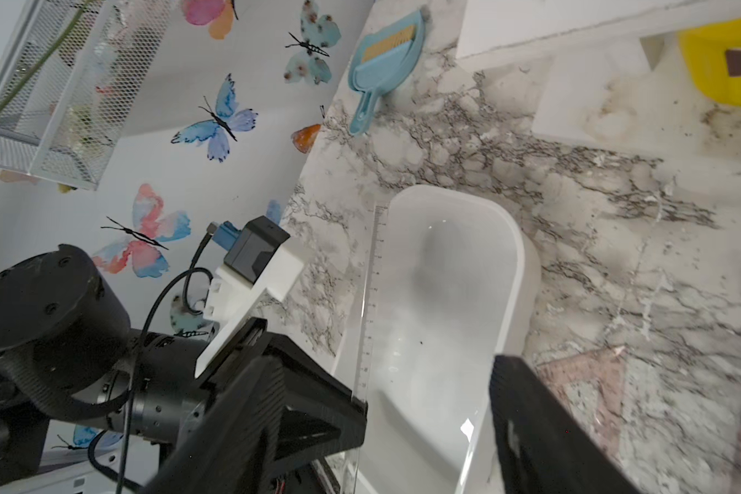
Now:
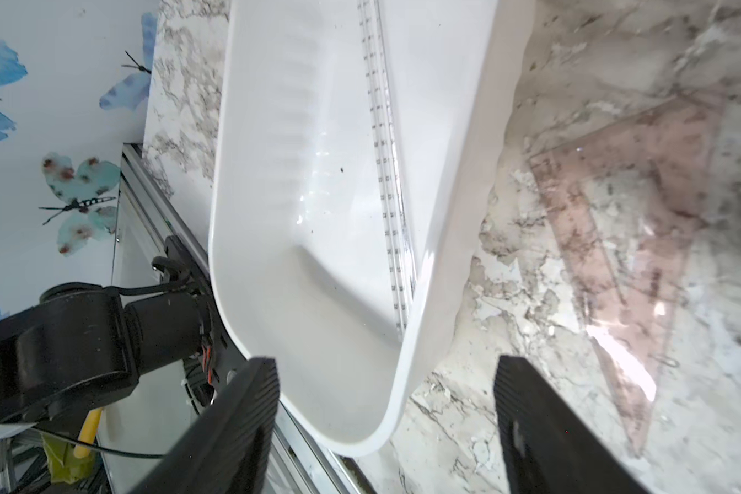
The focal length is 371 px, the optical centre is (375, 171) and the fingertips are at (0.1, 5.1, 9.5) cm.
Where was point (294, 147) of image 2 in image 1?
[387, 318]
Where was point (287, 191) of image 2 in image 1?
[379, 348]
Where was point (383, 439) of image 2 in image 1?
out of view
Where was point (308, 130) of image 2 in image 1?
[397, 309]
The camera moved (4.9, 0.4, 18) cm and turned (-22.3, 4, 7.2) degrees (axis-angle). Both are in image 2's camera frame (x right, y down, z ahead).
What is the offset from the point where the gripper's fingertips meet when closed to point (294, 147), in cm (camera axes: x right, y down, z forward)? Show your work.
Same point in image 1: (387, 318)
Lens distortion: small
Without the rotation = (387, 318) rotated by (22.3, -4, -7.2) degrees = (369, 166)
Parallax in x = 369 - 294 = 75 px
Pixels from centre = 369 - 375 = -6 px
Depth = (focal length × move right - pixels from centre × move ahead) / parallax = (371 × 4.9 - (-6) × 18) / 75 = (1817.9 - (-108)) / 75 = 1925.9 / 75 = 25.7 cm
Right of the camera ≈ -5.6 cm
Down from the camera ≈ -1.5 cm
Offset = (right, down, depth) - fingertips = (-5.6, -1.5, 25.7) - (0.1, 5.1, 9.5) = (-5.7, -6.6, 16.2) cm
If I closed now, would that point be between the fingertips? no
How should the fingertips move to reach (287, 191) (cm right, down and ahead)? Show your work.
Same point in image 1: (379, 348)
Lens distortion: small
Without the rotation = (379, 348) rotated by (22.3, -4, -7.2) degrees = (365, 192)
Parallax in x = 365 - 287 = 78 px
Pixels from centre = 365 - 375 = -10 px
Depth = (focal length × move right - pixels from centre × move ahead) / parallax = (371 × 4.9 - (-10) × 18) / 78 = (1817.9 - (-180)) / 78 = 1997.9 / 78 = 25.6 cm
Right of the camera = (x - centre x) × depth / focal length = (287 - 375) × 25.6 / 371 = -6.1 cm
Down from the camera = (y - centre y) × depth / focal length = (191 - 171) × 25.6 / 371 = 1.4 cm
Offset = (right, down, depth) - fingertips = (-6.1, 1.4, 25.6) - (0.1, 5.1, 9.5) = (-6.2, -3.7, 16.1) cm
If I closed now, would that point be between the fingertips? no
